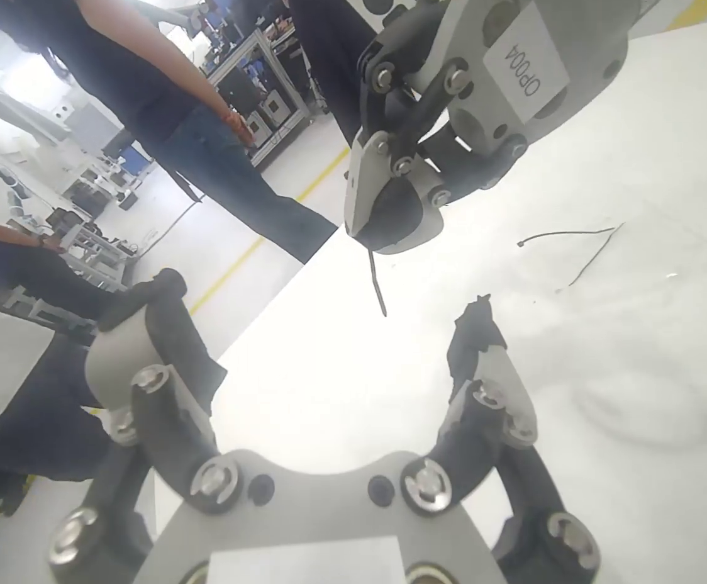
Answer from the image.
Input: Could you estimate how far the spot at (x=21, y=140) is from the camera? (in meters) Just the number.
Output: 3.869
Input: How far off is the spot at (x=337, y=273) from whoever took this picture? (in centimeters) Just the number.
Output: 50.5
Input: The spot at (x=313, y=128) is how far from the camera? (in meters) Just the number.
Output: 2.935
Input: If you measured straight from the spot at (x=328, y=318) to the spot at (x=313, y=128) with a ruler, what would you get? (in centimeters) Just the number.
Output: 307.5
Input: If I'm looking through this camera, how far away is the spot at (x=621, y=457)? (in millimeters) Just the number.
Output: 231
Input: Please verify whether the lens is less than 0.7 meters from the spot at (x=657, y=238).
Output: yes
